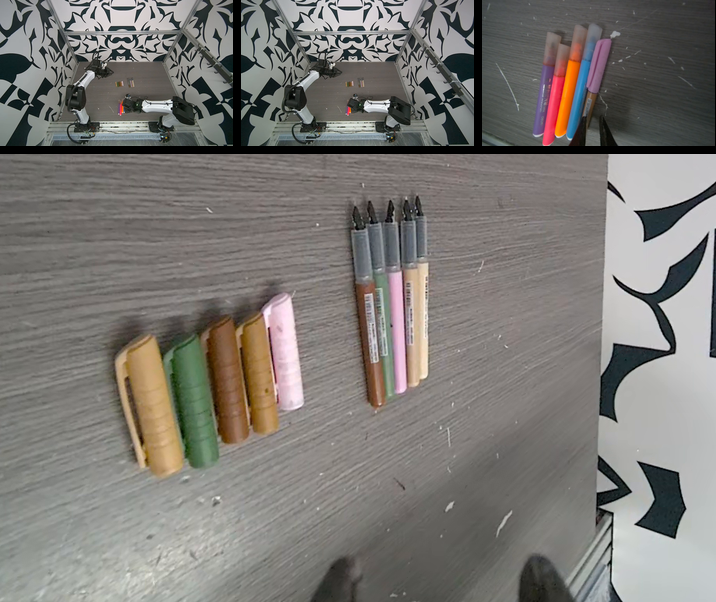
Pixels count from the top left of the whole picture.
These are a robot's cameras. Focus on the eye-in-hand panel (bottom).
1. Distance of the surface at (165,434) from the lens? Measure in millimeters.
248 mm
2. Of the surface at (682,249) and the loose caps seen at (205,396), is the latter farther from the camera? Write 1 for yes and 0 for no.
0
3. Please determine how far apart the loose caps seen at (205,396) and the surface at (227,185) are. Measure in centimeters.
9.6 cm
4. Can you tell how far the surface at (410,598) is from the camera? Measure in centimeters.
42.9 cm
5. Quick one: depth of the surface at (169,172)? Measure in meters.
0.237 m
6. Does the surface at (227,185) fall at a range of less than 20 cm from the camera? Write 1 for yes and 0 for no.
0
